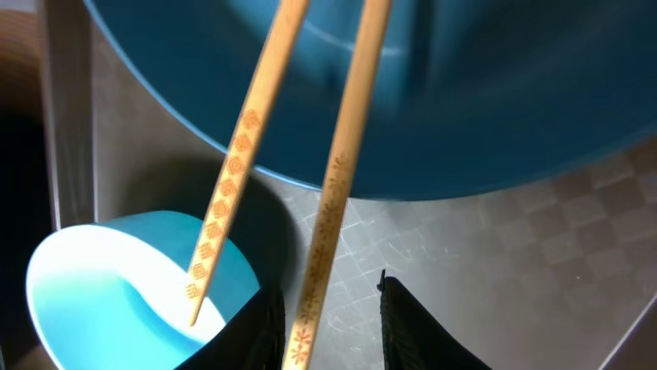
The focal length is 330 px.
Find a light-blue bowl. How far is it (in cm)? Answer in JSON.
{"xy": [114, 278], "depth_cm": 19.8}
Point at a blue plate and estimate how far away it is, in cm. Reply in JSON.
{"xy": [493, 82], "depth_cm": 11.4}
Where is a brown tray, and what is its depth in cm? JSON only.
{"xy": [493, 268], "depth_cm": 14.3}
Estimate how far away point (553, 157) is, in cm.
8.4
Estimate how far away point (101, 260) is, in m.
0.182
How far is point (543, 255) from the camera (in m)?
0.136
